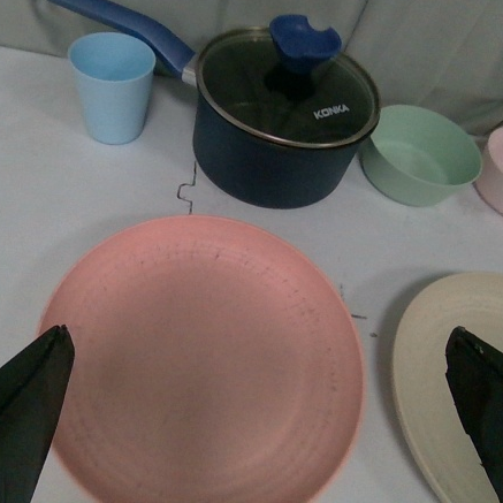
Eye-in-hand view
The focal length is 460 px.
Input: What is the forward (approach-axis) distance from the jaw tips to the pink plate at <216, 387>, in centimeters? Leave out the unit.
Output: 14.8
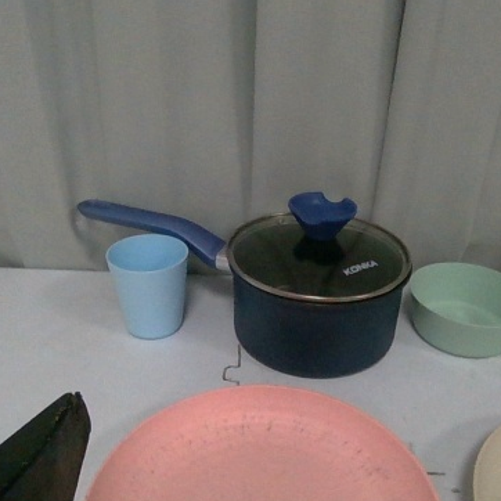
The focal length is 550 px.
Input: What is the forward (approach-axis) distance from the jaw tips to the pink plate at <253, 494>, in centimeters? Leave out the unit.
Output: 18.3
